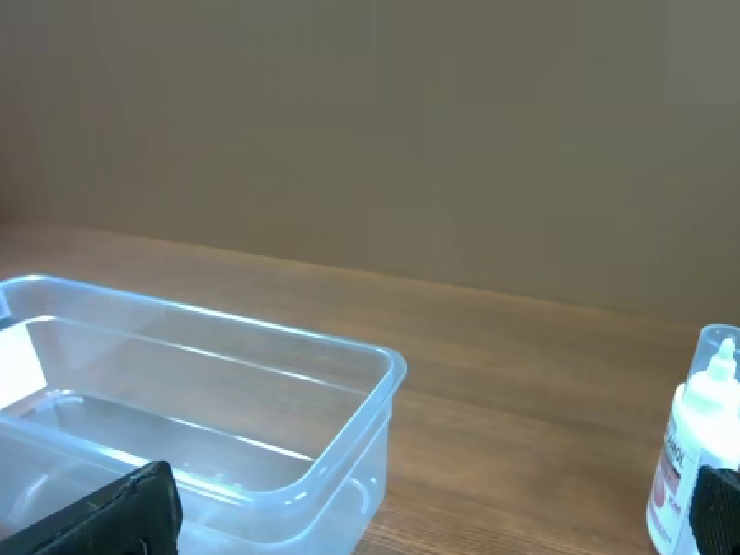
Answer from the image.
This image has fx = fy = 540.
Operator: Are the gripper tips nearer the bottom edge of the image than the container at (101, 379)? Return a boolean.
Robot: true
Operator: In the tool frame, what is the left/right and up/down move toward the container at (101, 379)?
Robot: 0.268m left, then 0.156m down
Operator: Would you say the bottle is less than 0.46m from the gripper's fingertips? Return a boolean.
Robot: true
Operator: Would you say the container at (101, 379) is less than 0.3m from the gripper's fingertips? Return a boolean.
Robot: false
